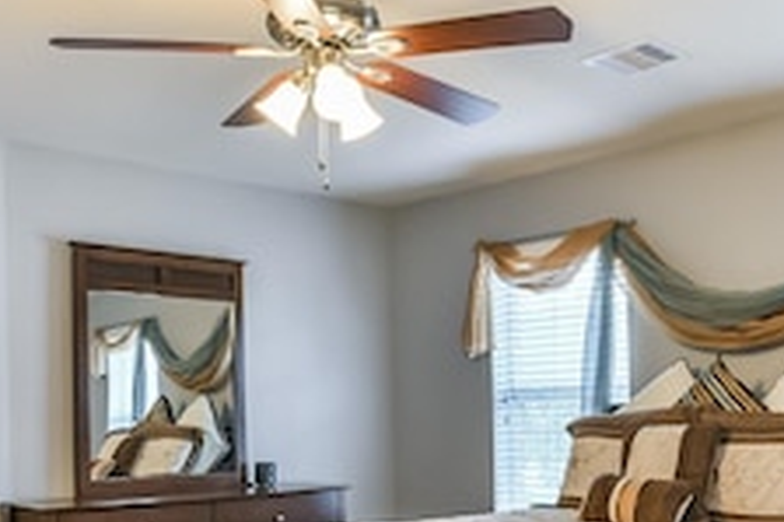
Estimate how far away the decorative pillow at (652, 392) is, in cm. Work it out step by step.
Edge pixels: (620, 414), (688, 363)
Real size ≈ 36.6 cm
Size in the image = √((688 − 620)² + (414 − 363)²) = 85 px
Focal length ≈ 990 px
Depth = focal length × real size / size in the image = 990 × 36.6 / 85 = 426.3 cm
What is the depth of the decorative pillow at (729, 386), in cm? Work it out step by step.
Edge pixels: (689, 399), (762, 399)
Real size ≈ 30.4 cm
Size in the image = 762 − 689 = 73 px
Depth = focal length × real size / size in the image = 990 × 30.4 / 73 = 412.3 cm
